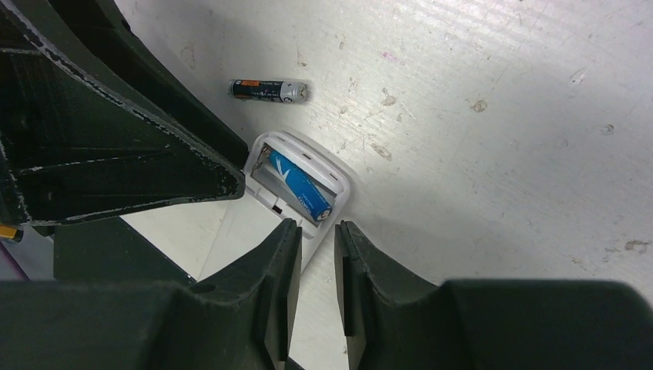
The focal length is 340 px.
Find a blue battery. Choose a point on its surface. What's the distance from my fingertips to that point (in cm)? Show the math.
Where the fingertips would meet: at (317, 225), depth ≈ 14.9 cm
Blue battery: at (300, 184), depth ≈ 16.0 cm
Ahead = object depth - fingertip depth = 16.0 - 14.9 = 1.1 cm
Right of the fingertips ≈ -0.8 cm
Down from the fingertips ≈ -1.8 cm
Distance = sqrt(ahead^2 + right^2 + down^2) = sqrt(1.1^2 + (-0.8)^2 + (-1.8)^2) = 2.3 cm
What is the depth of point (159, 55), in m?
0.197
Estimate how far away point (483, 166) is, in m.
0.139
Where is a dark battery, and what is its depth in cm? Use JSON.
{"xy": [279, 92], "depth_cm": 15.9}
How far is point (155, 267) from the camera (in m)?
0.259
